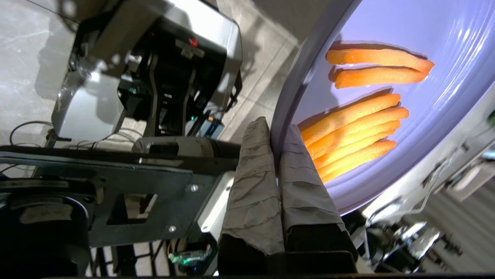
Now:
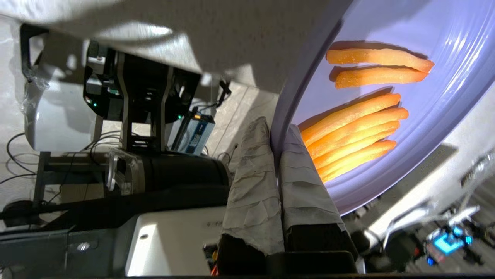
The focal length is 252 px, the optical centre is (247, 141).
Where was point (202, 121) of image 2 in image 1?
[214, 122]
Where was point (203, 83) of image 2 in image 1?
[219, 89]
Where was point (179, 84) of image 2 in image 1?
[194, 89]
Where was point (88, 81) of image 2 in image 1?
[122, 77]
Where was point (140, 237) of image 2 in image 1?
[224, 190]
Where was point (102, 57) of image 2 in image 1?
[139, 56]
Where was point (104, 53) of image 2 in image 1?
[141, 53]
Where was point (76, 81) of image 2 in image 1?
[115, 75]
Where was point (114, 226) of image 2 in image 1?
[214, 177]
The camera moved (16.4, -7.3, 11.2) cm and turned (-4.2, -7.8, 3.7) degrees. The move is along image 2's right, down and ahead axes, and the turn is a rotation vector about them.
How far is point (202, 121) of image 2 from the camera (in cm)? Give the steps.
Same point in image 1: (214, 122)
Lens distortion: small
With the camera's turn undone = (214, 122) rotated by (4.2, 7.8, -3.7) degrees = (247, 105)
Disparity in x = 247 - 202 = 45 px
Pixels from centre = 247 - 247 = 0 px
Depth = (focal length × move right - pixels from centre × move ahead) / disparity = (252 × 16.4 - 0 × 11.2) / 45 = (4132.8 - 0) / 45 = 4132.8 / 45 = 91.8 cm
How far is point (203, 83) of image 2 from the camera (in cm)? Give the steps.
Same point in image 1: (219, 89)
Lens distortion: small
With the camera's turn undone = (219, 89) rotated by (4.2, 7.8, -3.7) degrees = (249, 71)
Disparity in x = 249 - 203 = 46 px
Pixels from centre = 249 - 247 = 2 px
Depth = (focal length × move right - pixels from centre × move ahead) / disparity = (252 × 16.4 - 2 × 11.2) / 46 = (4132.8 - 22.4) / 46 = 4110.4 / 46 = 89.4 cm
